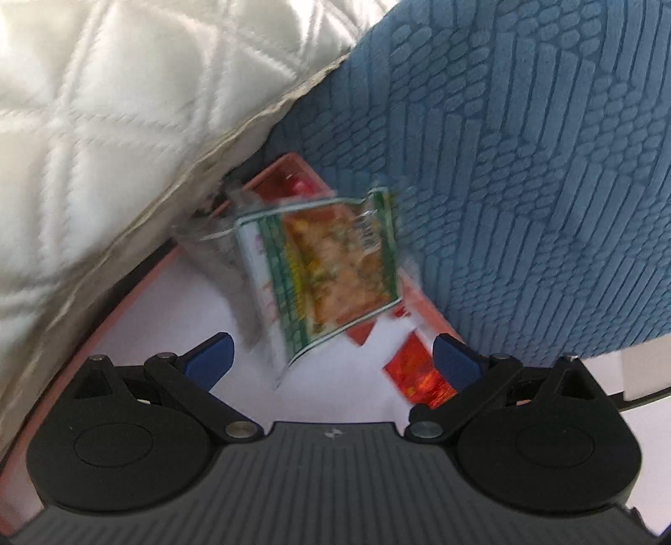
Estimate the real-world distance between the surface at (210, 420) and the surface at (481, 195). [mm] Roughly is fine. They're about 183 mm apart.
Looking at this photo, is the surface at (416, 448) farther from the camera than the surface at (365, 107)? No
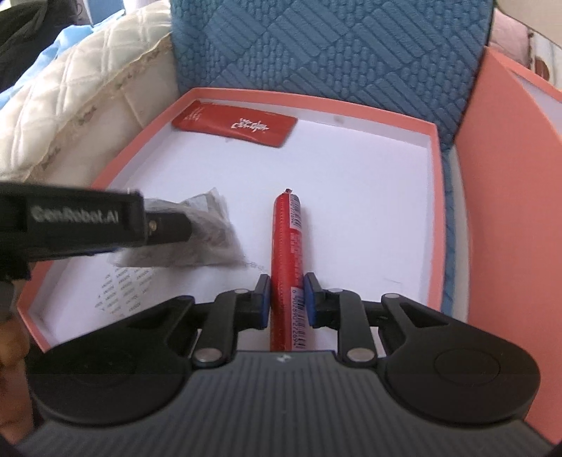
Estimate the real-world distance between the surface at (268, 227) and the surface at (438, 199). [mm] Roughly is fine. They're about 138 mm apart.
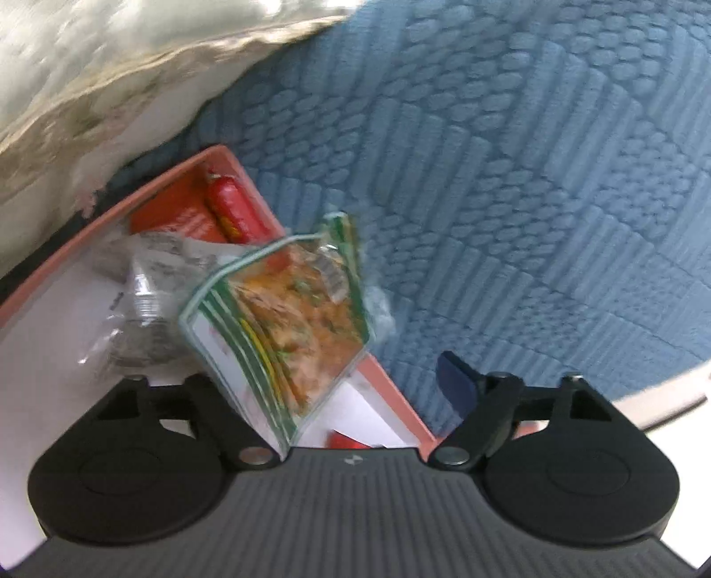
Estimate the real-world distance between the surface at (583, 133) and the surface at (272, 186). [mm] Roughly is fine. They're about 137 mm apart.
